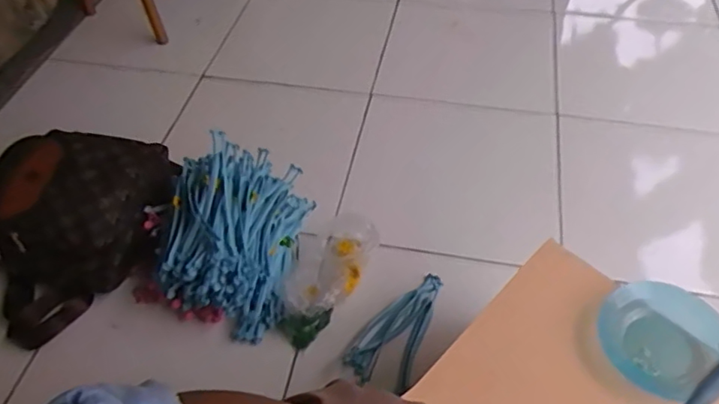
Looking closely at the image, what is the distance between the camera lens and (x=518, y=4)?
1640mm

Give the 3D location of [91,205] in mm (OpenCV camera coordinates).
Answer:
(-393, 5, 821)

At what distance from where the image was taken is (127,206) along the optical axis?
86.5 cm

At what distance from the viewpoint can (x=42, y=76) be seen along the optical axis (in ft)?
3.91

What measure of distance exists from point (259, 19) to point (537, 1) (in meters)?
0.81

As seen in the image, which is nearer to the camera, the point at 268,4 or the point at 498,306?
the point at 498,306

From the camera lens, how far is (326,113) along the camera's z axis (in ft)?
3.91

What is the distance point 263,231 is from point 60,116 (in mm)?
607

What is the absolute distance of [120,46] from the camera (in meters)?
1.33

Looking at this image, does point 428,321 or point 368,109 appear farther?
point 368,109

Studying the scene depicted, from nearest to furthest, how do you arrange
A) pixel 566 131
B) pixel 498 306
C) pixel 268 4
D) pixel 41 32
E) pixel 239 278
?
pixel 498 306 → pixel 239 278 → pixel 566 131 → pixel 41 32 → pixel 268 4

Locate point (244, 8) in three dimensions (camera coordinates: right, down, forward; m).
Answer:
(-0.292, -0.489, 1.421)

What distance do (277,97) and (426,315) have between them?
0.58 meters

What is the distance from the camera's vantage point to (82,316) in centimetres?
85.2

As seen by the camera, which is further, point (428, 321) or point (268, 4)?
point (268, 4)

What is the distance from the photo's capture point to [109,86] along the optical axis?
1.24 meters

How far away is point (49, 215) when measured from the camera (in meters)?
0.82

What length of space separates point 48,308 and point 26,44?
2.152 feet

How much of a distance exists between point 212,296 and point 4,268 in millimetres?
338

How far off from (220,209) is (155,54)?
70.5cm

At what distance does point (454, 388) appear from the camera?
57.2 cm

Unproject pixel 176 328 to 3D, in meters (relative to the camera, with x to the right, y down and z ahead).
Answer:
(-0.282, 0.195, 0.866)

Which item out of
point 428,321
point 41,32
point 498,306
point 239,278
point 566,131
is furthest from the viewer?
point 41,32
